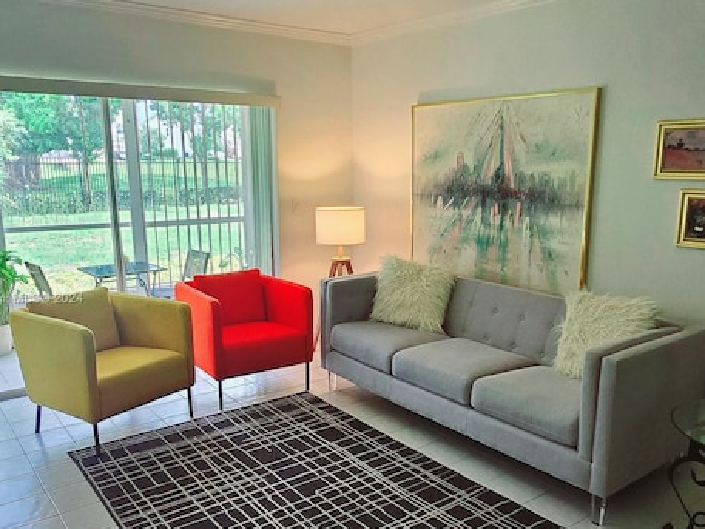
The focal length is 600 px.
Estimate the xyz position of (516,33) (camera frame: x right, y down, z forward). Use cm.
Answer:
(104, -146, 384)

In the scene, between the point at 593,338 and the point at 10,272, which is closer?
the point at 593,338

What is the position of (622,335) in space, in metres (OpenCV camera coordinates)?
(1.33, 0.35, 2.87)

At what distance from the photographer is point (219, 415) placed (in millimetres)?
3795

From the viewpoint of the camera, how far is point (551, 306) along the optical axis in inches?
137

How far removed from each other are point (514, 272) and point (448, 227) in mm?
677

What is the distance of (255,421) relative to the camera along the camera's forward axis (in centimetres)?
369

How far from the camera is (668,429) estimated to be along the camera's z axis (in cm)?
274

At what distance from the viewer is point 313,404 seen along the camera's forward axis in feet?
12.9

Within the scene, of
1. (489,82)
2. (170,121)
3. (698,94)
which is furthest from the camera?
(170,121)

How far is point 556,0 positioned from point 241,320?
2897 millimetres

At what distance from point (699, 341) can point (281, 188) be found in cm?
334

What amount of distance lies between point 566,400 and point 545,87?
199cm

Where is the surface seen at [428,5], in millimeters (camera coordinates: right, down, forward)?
(499, -1685, 4003)

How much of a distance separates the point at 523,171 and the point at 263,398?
2.29 metres

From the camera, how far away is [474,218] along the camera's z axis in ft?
13.9

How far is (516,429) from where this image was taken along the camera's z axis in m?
2.88

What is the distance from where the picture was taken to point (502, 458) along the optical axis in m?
3.18

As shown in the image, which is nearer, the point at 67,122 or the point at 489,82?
the point at 489,82

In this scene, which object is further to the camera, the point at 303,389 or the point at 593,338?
the point at 303,389

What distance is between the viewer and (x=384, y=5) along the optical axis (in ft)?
13.2

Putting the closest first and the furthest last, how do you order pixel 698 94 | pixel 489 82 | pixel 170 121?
pixel 698 94, pixel 489 82, pixel 170 121

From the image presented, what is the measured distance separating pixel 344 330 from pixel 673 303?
2.00 meters
